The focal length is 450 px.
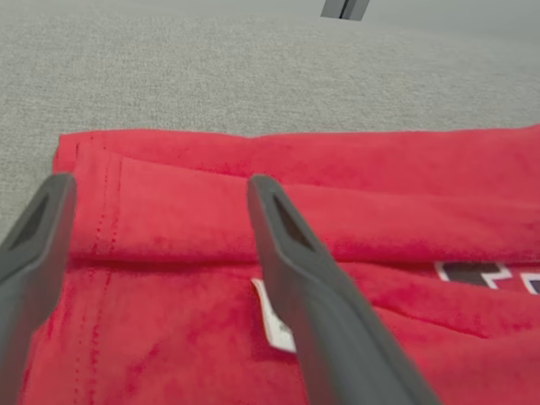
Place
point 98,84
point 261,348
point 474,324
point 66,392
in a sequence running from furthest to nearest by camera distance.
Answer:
point 98,84 → point 474,324 → point 261,348 → point 66,392

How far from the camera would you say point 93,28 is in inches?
10.73

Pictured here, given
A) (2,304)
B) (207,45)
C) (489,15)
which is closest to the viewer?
(2,304)

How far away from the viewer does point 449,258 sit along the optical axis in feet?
0.61

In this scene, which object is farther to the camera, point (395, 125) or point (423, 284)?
point (395, 125)

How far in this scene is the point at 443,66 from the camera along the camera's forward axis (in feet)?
1.04

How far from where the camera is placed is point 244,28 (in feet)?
1.02

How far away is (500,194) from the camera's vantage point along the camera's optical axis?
0.698 feet

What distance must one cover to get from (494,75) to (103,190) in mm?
279

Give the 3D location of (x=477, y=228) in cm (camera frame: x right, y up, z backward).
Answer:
(7.8, -0.9, -19.3)

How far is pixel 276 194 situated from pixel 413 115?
0.18m

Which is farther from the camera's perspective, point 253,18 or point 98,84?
point 253,18

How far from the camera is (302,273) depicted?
0.266 feet

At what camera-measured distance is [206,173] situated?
17.2cm

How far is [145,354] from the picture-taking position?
5.08 inches

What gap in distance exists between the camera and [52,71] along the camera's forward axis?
8.80 inches

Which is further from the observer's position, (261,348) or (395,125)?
(395,125)

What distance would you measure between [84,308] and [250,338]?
50 mm

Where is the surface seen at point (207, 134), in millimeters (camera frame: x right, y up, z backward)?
(-27, 29, -193)

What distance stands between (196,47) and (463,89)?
0.17m

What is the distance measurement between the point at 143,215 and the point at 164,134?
0.152 feet

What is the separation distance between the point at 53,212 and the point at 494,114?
26.5 cm

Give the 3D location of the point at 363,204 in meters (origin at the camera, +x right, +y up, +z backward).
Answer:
(0.035, 0.000, -0.185)
